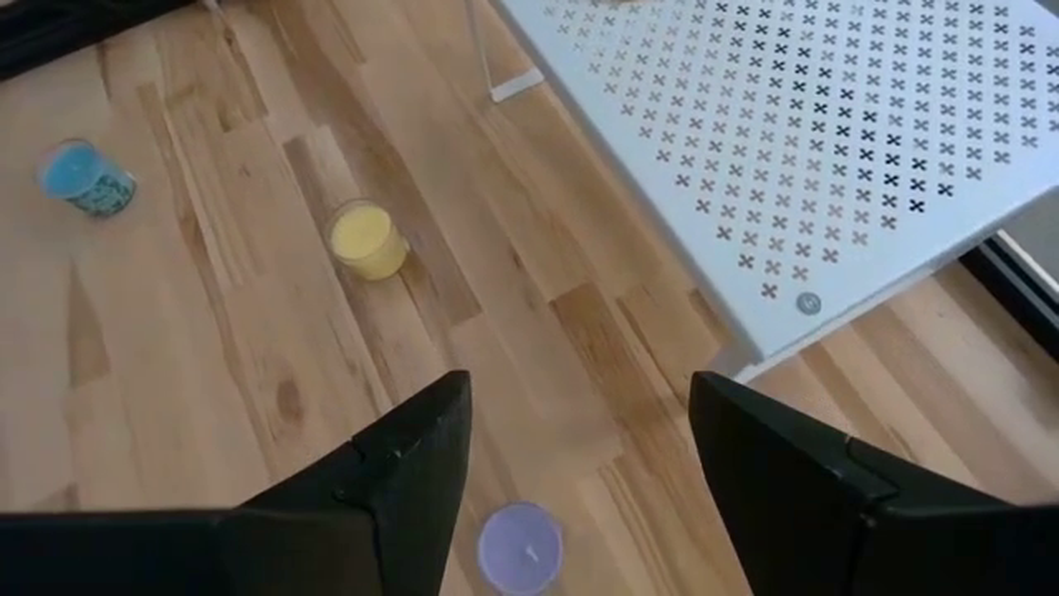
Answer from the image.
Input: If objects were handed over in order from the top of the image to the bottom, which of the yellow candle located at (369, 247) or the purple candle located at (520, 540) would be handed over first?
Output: the yellow candle
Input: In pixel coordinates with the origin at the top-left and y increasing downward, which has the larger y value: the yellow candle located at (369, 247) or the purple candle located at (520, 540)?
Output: the purple candle
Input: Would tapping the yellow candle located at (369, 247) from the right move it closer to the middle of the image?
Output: no
